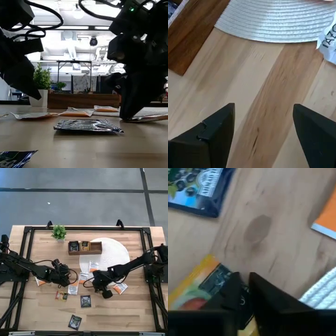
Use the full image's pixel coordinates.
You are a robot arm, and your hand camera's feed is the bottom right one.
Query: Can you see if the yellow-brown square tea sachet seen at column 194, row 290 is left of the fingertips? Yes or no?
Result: yes
